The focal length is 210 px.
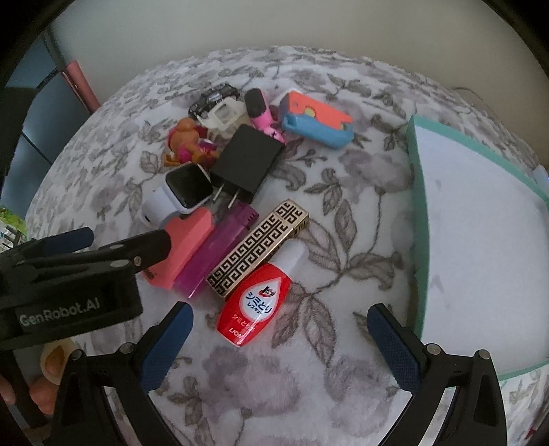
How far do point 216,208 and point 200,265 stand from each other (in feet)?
0.169

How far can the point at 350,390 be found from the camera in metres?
0.105

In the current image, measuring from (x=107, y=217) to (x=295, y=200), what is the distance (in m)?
0.212

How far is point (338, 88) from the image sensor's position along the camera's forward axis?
223 millimetres

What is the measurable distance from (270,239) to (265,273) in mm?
23

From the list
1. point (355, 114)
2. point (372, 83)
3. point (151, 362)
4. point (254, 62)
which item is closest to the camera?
point (151, 362)

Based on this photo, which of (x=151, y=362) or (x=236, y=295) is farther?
(x=236, y=295)

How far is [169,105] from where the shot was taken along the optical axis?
242 mm

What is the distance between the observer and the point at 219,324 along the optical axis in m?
0.114

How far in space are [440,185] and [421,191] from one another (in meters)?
0.054

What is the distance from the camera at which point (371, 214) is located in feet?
0.492

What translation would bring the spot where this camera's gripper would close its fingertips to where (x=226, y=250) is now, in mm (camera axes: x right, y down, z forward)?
(-37, -30, 16)

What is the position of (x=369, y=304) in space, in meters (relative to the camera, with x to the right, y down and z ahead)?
(0.060, 0.041, 0.126)

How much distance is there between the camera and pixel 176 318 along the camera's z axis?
0.284ft

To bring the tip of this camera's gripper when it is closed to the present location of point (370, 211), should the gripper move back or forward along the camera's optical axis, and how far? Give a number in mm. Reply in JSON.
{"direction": "forward", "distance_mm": 22}

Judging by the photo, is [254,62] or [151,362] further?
[254,62]

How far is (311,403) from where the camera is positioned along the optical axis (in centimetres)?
10.5

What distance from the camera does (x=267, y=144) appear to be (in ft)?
0.490

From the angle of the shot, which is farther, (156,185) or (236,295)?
(156,185)

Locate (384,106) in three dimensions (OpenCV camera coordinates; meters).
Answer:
(0.133, -0.170, 0.201)

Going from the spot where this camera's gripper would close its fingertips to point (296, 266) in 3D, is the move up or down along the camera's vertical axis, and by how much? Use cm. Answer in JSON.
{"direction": "up", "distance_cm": 2.1}

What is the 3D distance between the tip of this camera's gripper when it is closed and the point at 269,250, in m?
0.032

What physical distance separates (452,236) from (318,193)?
0.120 meters

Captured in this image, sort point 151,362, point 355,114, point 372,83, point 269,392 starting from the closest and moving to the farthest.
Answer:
1. point 151,362
2. point 269,392
3. point 355,114
4. point 372,83

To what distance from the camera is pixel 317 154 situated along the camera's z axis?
0.585ft

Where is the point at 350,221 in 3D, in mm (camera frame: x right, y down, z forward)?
(53, -15, 150)

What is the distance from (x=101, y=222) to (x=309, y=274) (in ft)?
0.779
